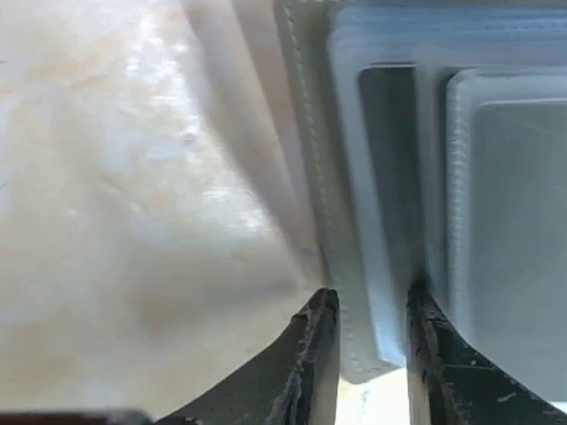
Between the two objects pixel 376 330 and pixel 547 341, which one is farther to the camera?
pixel 376 330

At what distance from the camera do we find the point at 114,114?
13.2 cm

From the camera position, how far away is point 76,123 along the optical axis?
12.9 cm

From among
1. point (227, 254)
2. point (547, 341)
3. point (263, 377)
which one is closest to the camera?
point (263, 377)

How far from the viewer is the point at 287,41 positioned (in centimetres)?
14.0

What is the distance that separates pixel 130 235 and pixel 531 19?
8.9 centimetres

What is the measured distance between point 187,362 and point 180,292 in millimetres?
17

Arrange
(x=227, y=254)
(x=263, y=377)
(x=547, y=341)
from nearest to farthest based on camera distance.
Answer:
(x=263, y=377) → (x=547, y=341) → (x=227, y=254)

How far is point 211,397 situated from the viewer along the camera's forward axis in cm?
8.7

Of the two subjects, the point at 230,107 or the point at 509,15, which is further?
the point at 230,107

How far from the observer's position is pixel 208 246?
0.145 m

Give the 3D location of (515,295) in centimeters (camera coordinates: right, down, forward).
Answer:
(4.6, 1.6, 12.0)

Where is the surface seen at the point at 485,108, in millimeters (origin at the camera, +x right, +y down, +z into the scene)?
(31, -16, 94)

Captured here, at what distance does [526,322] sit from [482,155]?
0.143ft

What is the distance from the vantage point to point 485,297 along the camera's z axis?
0.121m

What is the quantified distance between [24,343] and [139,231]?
0.101ft

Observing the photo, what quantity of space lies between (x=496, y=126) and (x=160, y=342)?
0.087m

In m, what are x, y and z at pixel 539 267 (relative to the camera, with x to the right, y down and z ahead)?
(0.048, 0.010, 0.113)

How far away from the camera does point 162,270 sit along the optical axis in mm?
141

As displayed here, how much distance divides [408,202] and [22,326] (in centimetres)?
8.0

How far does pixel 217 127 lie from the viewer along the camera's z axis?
141 mm

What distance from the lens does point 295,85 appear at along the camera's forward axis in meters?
0.140

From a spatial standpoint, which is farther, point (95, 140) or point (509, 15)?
point (95, 140)
